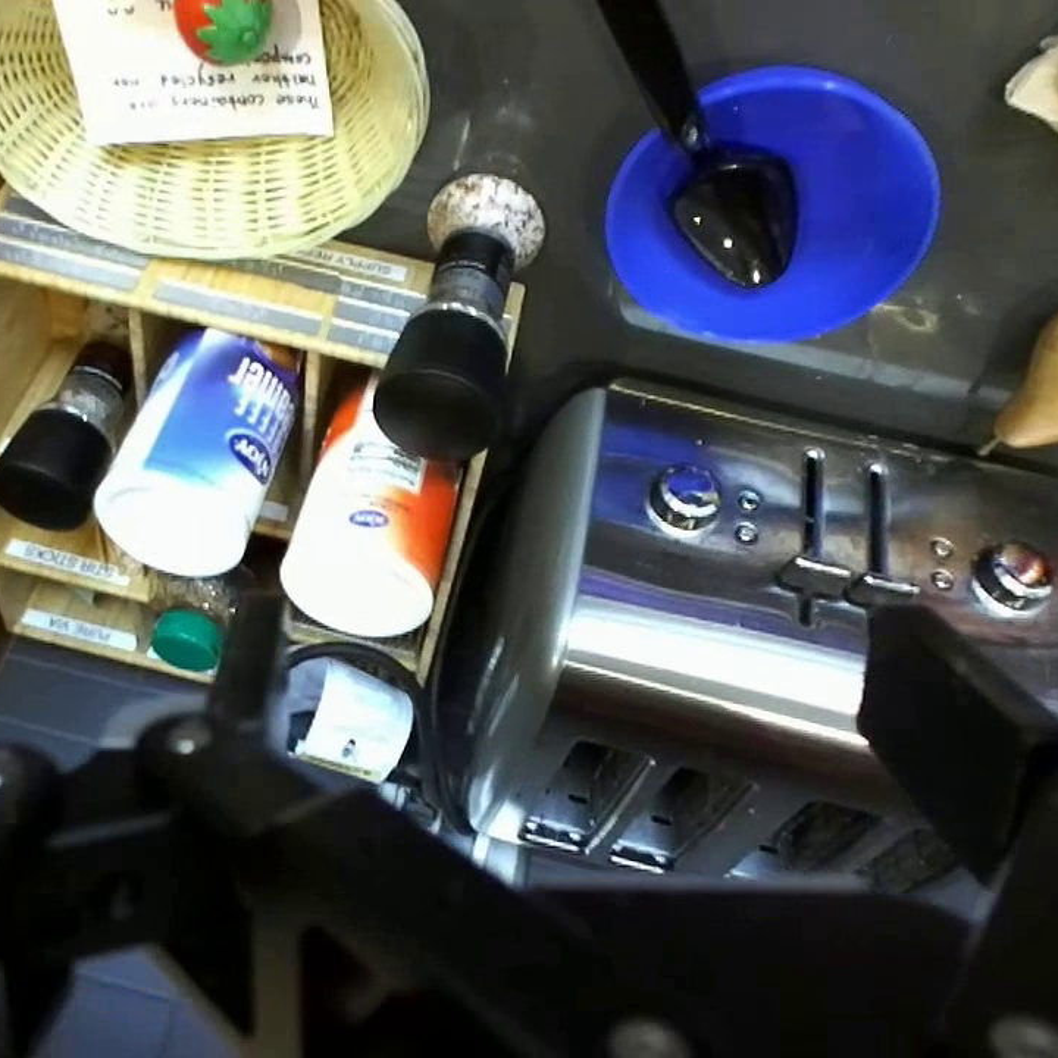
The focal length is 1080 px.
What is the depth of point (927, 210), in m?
0.469
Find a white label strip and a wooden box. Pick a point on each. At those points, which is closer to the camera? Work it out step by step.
White label strip: pixel (83, 570), depth: about 69.9 cm
Wooden box: pixel (162, 299), depth: about 55.7 cm
Depths: 55.7 < 69.9
Closer: wooden box
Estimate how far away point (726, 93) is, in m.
0.459
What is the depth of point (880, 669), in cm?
15.8
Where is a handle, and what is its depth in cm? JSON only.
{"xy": [645, 46], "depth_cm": 42.1}
